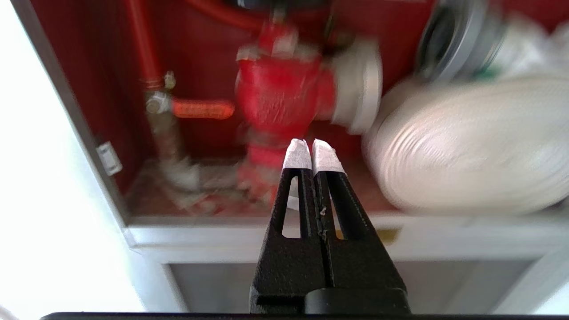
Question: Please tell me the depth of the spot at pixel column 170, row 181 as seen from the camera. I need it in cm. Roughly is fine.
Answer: 42 centimeters

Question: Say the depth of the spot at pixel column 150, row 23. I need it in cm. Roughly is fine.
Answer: 32 centimeters

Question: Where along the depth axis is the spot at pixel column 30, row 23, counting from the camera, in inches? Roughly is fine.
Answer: 9 inches

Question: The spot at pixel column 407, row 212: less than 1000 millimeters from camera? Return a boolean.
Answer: true

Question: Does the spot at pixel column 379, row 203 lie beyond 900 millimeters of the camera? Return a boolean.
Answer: false

